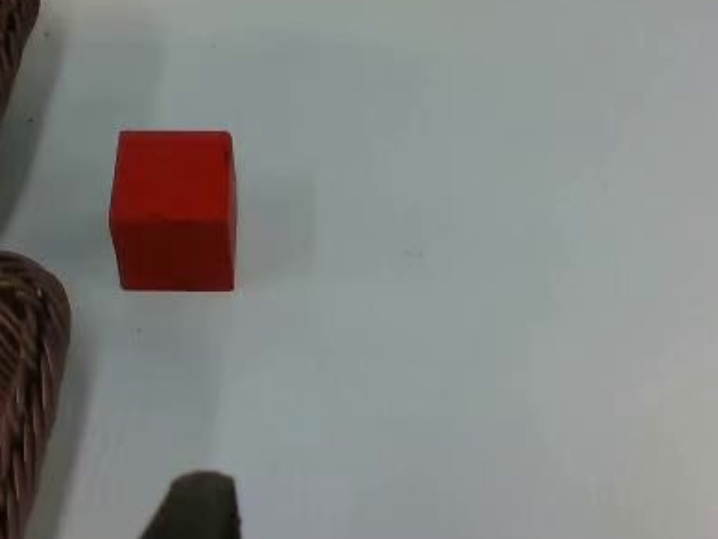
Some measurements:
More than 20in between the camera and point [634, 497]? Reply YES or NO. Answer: NO.
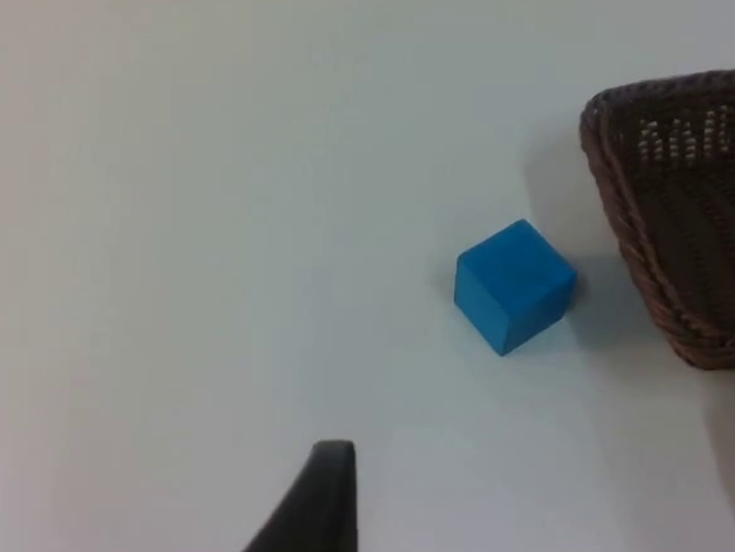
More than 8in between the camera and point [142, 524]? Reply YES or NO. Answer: YES.
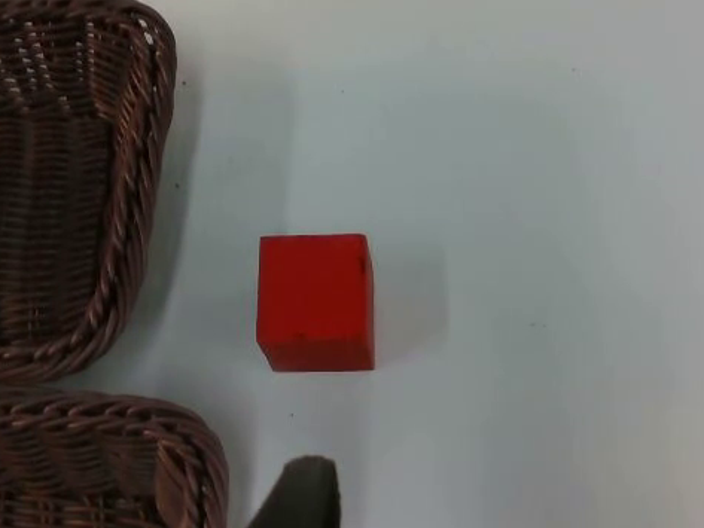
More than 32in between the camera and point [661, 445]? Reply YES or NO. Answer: NO.
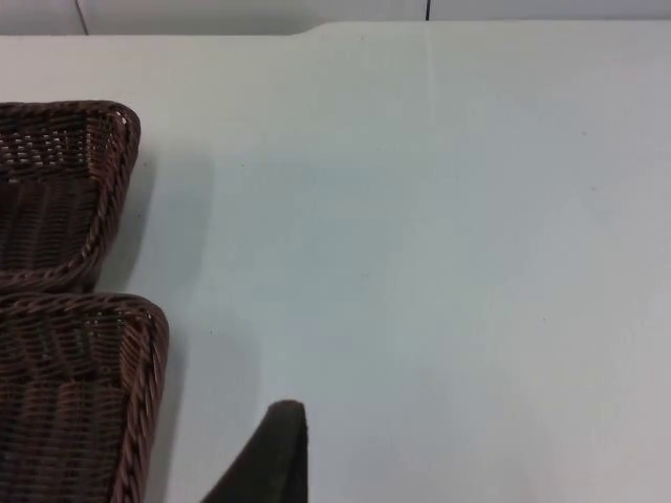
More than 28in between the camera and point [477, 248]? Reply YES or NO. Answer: NO.
